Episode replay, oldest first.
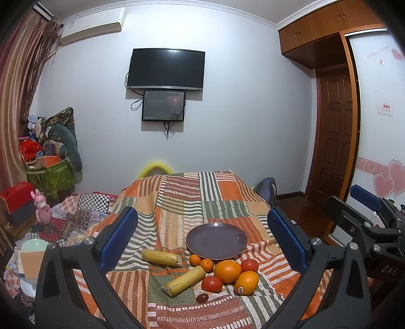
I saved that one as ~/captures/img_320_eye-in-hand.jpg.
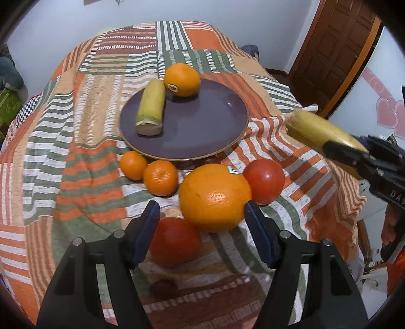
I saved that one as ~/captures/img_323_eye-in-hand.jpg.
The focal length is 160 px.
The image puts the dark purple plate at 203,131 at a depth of 8 inches.
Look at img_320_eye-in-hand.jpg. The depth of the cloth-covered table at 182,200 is 27 inches.
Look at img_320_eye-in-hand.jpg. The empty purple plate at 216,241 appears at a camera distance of 18 inches.
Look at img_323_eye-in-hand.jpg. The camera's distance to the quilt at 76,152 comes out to 6 inches.
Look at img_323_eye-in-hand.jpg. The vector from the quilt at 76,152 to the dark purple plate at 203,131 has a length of 7 inches.
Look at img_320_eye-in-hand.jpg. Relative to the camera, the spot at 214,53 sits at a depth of 53 inches.
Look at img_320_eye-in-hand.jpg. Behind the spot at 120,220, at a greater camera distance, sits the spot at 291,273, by 8 inches.
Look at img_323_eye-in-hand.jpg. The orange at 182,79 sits 8 inches from the camera.
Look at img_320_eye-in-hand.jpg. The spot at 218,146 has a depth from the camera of 63 inches.
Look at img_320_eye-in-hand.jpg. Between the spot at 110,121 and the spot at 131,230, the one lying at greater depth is the spot at 110,121.
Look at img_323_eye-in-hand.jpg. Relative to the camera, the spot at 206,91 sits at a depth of 10 inches.
